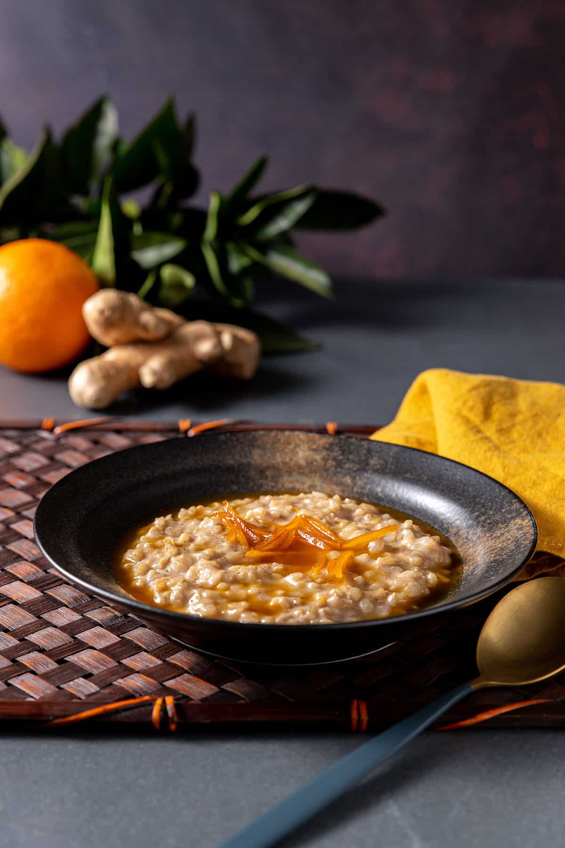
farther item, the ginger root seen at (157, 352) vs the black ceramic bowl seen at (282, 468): The ginger root
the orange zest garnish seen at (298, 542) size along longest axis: 3.1 in
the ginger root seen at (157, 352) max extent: 4.9 in
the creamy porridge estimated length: 5.9 in
